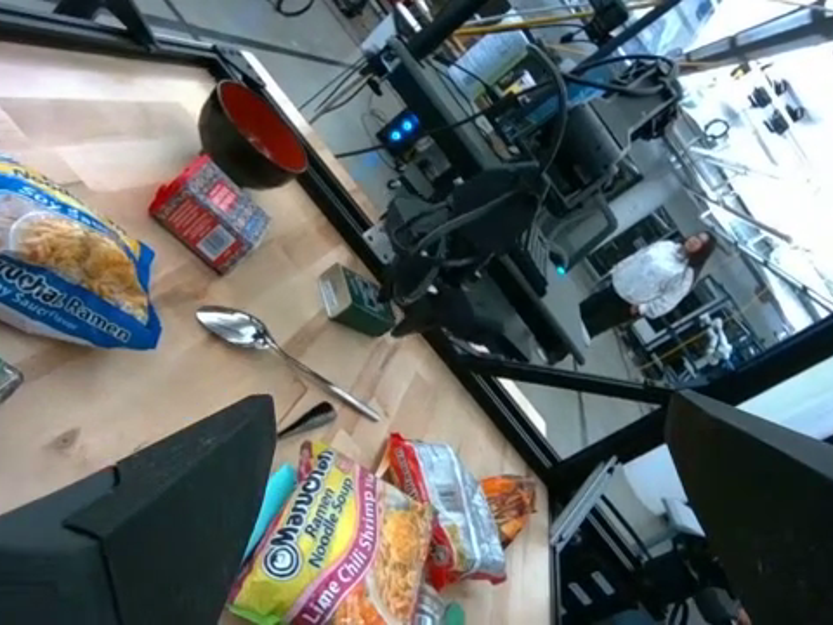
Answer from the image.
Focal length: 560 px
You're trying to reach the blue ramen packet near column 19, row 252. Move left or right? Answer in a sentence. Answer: Relative to the end effector, the blue ramen packet near column 19, row 252 falls on the left.
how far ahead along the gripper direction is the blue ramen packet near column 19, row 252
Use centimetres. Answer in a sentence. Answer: The forward distance from the fingertips along the tool axis to the blue ramen packet near column 19, row 252 is 17.2 centimetres.
